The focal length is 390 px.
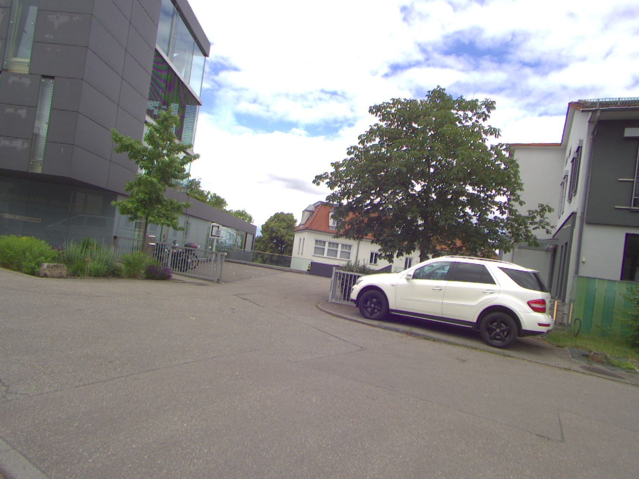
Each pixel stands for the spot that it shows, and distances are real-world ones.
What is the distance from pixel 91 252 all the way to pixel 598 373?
13.8 meters

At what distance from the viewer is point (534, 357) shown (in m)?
7.75

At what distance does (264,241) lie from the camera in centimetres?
7182

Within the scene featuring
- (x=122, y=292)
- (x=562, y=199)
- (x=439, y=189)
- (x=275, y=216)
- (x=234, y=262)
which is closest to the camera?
(x=122, y=292)

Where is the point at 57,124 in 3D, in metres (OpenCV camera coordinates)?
(-8.77, -3.71, 13.39)

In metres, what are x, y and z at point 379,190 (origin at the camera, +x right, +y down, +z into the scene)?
(1.90, -1.48, 12.50)

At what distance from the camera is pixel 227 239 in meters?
36.1

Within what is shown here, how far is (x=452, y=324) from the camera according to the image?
864 centimetres

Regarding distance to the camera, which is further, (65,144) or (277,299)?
(65,144)

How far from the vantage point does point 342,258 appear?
40529 mm

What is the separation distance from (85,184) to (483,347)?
46.8ft

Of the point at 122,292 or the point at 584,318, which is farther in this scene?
the point at 584,318

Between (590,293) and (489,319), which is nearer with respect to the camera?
(489,319)

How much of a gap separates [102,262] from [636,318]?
14.6 metres

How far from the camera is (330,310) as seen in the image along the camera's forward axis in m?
10.7

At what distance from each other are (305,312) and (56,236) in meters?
12.8

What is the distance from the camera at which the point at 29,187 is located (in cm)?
1679

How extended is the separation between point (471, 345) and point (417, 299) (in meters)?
1.52

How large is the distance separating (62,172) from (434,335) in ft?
41.9

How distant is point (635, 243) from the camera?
15692mm

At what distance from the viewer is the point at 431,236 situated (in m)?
13.7

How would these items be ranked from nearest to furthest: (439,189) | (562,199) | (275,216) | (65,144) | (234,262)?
(439,189) → (65,144) → (562,199) → (234,262) → (275,216)

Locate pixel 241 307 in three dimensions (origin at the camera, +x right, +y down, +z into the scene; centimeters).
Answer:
(-186, 156, 936)
